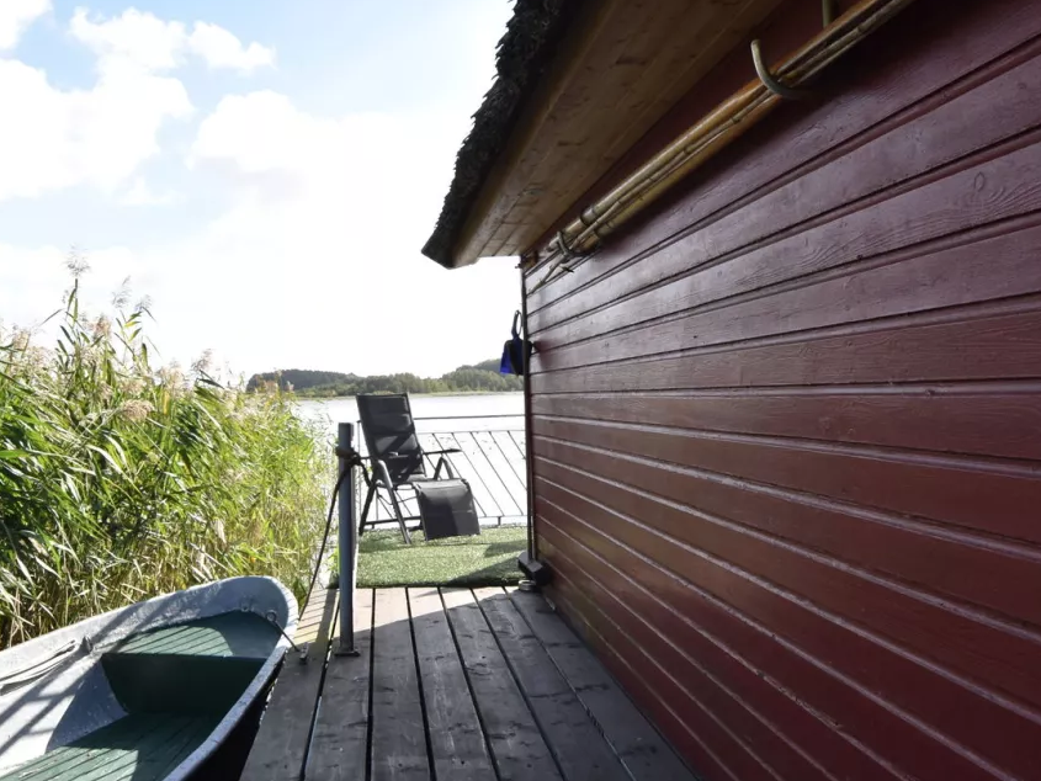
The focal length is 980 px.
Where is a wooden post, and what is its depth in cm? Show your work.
Location: (346, 537)
Edge pixels: (346, 654), (348, 423)
Size in the image = sqrt((348 - 346)**2 + (654 - 423)**2) = 231 px
Physical size ~ 90.2 cm
Distance from the camera = focal length * physical size / size in the image = 980 * 90.2 / 231 = 382.7 cm
